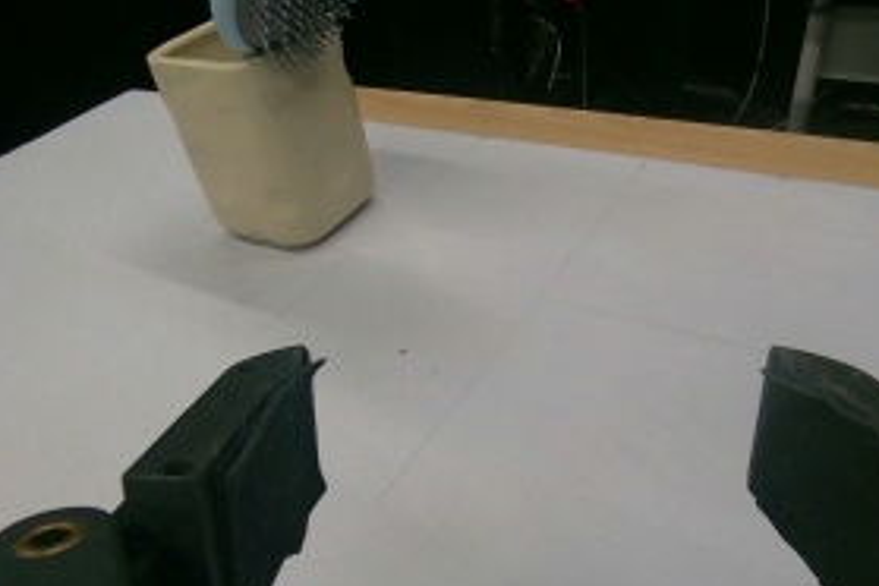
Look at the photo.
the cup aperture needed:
0.10 meters
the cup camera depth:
0.35 meters
